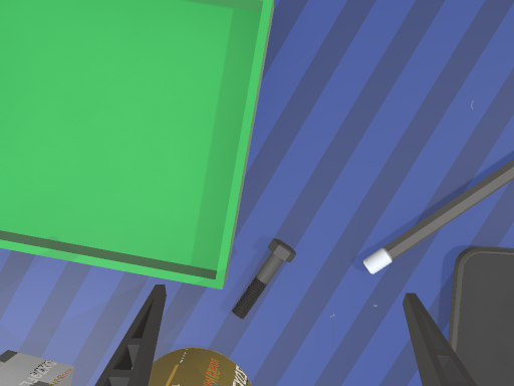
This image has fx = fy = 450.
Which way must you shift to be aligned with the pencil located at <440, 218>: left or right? Right, as far as I can tell.
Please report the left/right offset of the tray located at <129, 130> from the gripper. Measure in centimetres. About 8 cm to the left.
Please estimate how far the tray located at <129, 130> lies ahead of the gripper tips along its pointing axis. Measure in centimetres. Looks like 10 cm.
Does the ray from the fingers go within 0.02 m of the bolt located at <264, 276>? No
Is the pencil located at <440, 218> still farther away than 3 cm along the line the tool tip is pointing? Yes
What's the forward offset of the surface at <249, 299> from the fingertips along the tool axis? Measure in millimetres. 46 mm.
